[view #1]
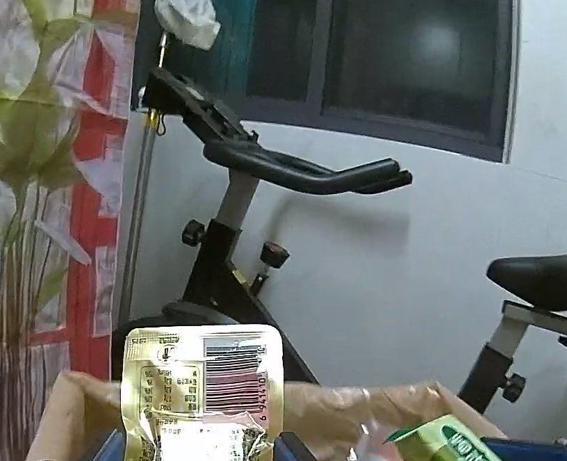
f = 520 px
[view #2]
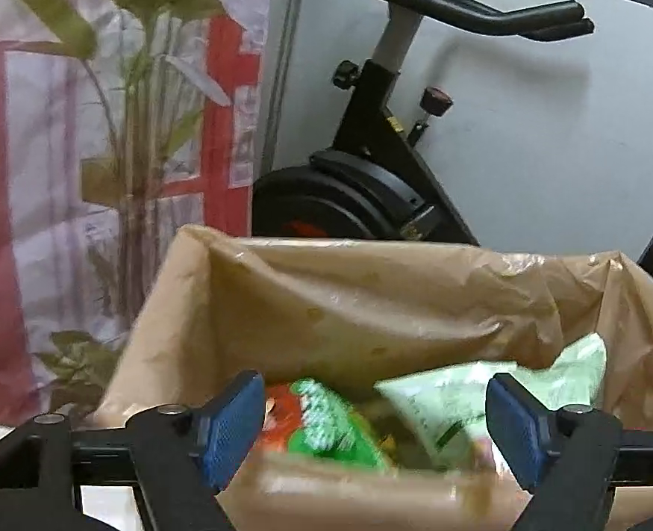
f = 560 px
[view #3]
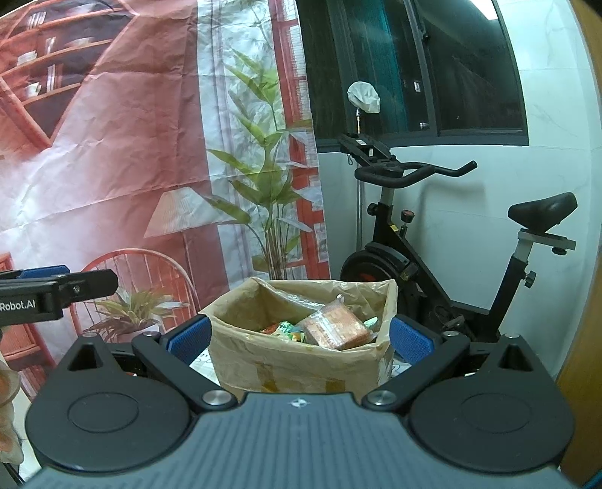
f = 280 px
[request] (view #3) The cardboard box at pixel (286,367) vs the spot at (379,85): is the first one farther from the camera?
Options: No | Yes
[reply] No
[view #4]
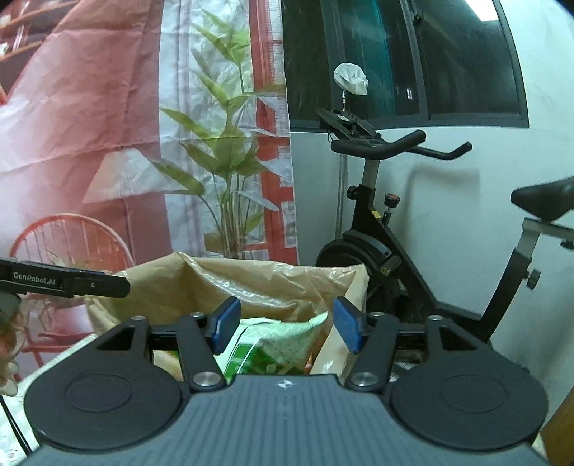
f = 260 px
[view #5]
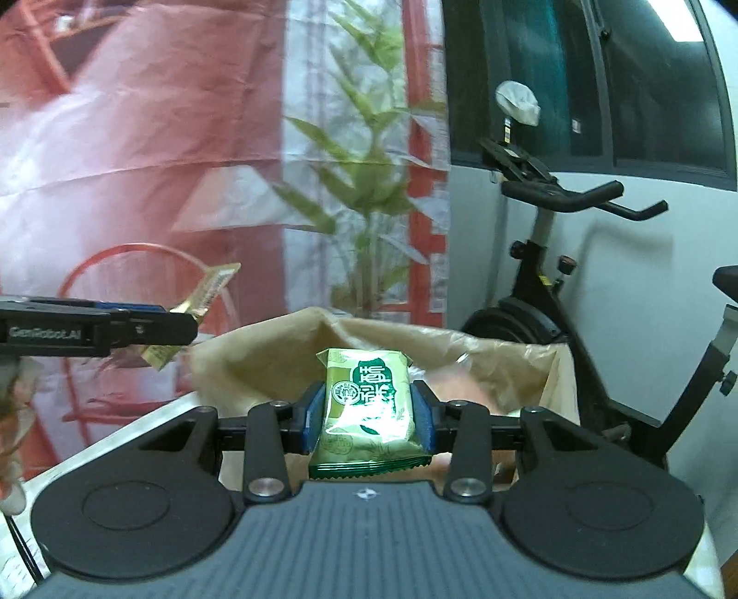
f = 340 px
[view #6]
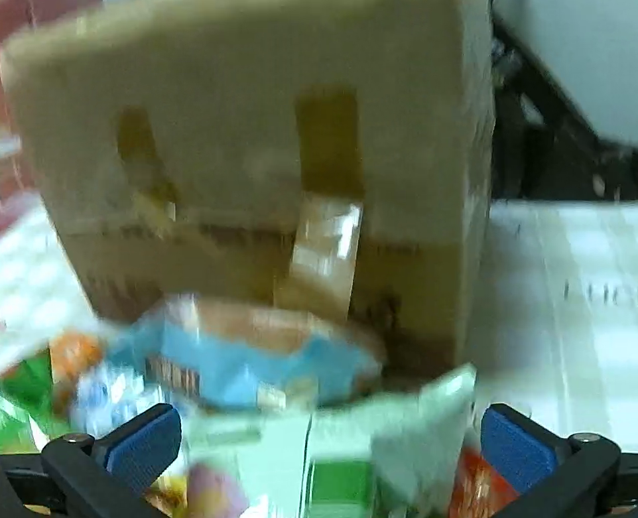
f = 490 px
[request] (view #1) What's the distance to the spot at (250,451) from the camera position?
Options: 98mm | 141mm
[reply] 141mm
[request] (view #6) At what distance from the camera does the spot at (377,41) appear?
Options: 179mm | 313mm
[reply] 179mm
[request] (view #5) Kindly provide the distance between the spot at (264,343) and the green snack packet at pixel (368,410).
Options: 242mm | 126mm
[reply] 242mm
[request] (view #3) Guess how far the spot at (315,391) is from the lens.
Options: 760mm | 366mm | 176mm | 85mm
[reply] 366mm
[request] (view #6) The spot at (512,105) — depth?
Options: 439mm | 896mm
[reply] 896mm
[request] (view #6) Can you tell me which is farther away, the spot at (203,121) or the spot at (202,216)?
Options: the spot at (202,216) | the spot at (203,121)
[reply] the spot at (202,216)
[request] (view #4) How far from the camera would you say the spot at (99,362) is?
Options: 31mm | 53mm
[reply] 53mm
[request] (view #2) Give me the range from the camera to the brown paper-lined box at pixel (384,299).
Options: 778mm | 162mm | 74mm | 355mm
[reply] 355mm
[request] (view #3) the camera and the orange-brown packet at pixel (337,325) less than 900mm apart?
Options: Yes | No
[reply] Yes
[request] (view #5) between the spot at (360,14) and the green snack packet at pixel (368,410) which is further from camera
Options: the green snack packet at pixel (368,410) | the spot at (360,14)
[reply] the spot at (360,14)
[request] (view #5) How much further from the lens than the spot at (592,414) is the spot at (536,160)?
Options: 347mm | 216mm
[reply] 347mm
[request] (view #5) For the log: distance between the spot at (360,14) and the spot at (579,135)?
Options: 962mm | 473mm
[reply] 962mm
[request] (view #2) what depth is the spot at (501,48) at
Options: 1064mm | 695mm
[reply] 1064mm
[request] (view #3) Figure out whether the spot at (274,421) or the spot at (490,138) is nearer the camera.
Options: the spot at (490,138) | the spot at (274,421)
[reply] the spot at (274,421)
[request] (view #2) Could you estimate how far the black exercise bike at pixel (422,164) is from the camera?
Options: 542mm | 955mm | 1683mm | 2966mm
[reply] 955mm
